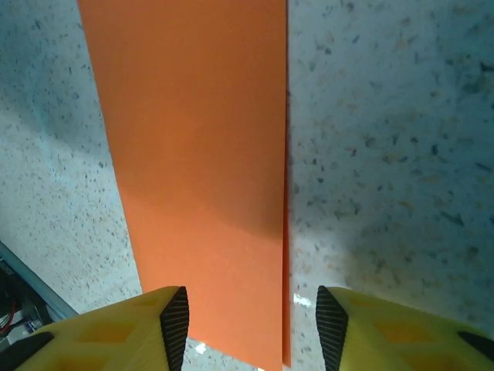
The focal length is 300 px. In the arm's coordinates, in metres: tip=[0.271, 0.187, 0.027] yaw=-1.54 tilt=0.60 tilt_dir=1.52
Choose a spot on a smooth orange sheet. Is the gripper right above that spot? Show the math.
Smooth orange sheet: pixel (191, 73)
Where the gripper would land: (286, 263)
Gap right in the image ≈ -0.039 m
Gap up in the image ≈ 0.064 m
Image right, in the arm's axes = (cos(yaw), sin(yaw)) = (cos(-1.54), sin(-1.54)) = (0.031, -1.000)
Image up, in the arm's axes = (-sin(yaw), cos(yaw)) = (1.000, 0.031)
Move = gap right × image right + gap up × image up = -0.039 × (0.031, -1.000) + 0.064 × (1.000, 0.031) = (0.063, 0.041) m
New position = tip + move = (0.271, 0.187) + (0.063, 0.041) = (0.334, 0.228) m
Length of the move = √(0.063² + 0.041²) = 0.075 m
Lined up (within 0.02 m)? 0.075 ≥ 0.02, so no
